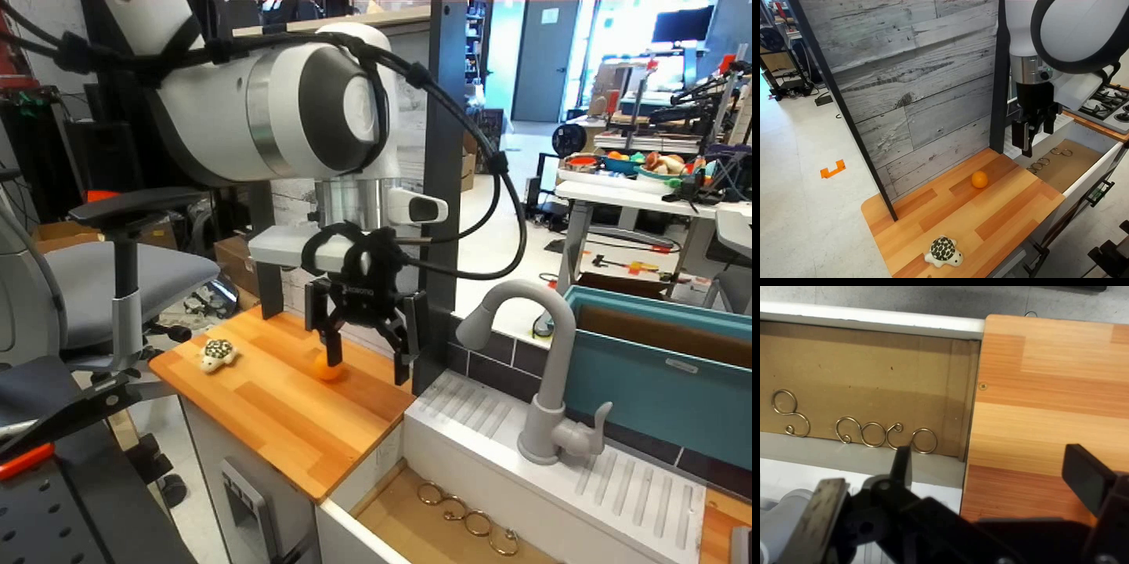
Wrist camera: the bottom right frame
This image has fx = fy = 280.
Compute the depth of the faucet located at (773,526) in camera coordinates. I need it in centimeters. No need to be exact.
approximately 25 cm
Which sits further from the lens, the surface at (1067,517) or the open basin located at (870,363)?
the open basin located at (870,363)
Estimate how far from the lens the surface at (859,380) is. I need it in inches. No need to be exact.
approximately 15 in
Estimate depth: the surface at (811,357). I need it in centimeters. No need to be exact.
approximately 38 cm
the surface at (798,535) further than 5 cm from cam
yes
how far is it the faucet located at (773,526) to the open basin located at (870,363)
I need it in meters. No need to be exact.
approximately 0.22 m
